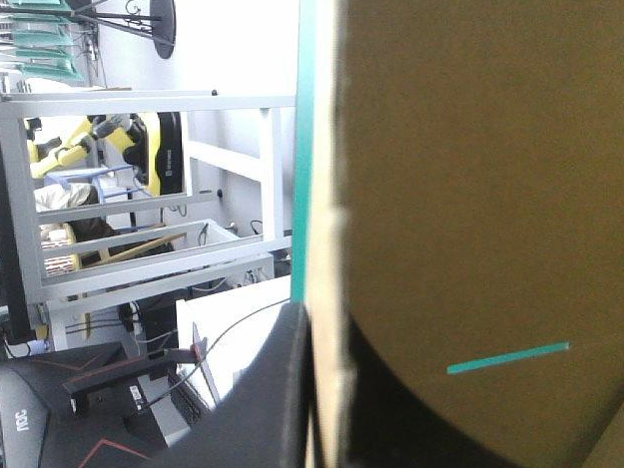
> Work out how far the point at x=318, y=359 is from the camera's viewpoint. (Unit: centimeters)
9.8 cm
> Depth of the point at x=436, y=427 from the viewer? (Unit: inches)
2.7 in
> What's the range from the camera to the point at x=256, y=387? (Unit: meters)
0.081 m
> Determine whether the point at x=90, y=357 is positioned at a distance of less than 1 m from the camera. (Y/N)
N
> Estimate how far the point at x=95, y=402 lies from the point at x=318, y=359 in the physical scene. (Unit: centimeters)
179.6 cm
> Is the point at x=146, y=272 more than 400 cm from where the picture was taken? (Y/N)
N
